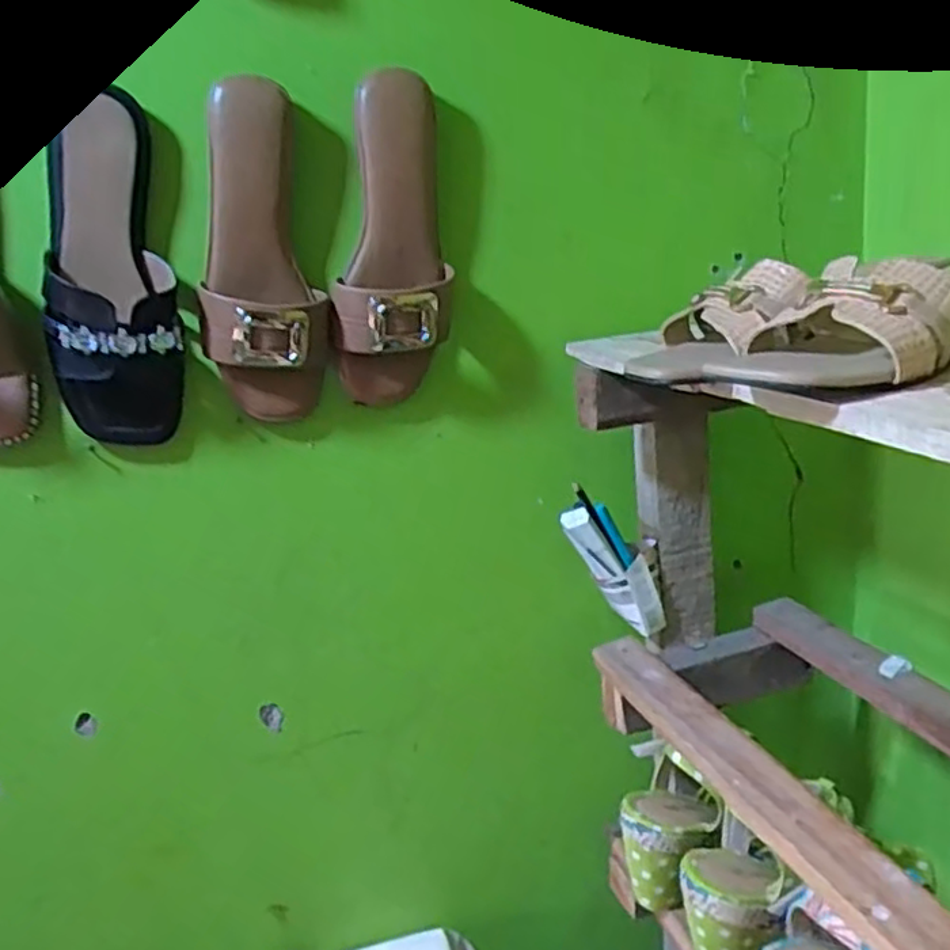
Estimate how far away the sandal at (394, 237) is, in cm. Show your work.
Endpoints: (413, 72), (375, 406)
Real size ≈ 26.3 cm
Size in the image = √((413 - 375)² + (406 - 72)²) = 336 px
Focal length ≈ 850 px
Depth = focal length × real size / size in the image = 850 × 26.3 / 336 = 66.5 cm
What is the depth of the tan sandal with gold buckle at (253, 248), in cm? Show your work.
Endpoints: (263, 78), (263, 422)
Real size ≈ 26.0 cm
Size in the image = 422 - 78 = 344 px
Depth = focal length × real size / size in the image = 850 × 26.0 / 344 = 64.2 cm
